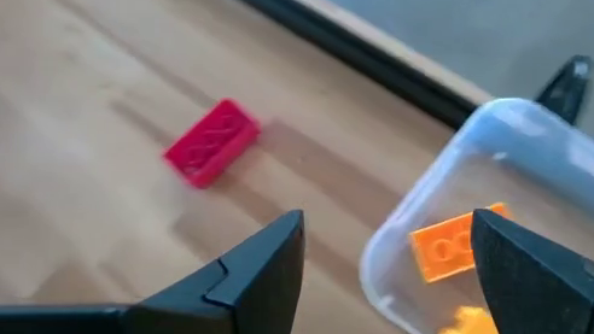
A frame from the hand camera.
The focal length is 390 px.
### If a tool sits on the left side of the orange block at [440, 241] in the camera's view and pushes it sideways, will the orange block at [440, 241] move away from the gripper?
Yes

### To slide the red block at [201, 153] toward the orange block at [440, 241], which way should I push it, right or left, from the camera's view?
Right

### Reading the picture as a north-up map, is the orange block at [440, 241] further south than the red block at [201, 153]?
Yes

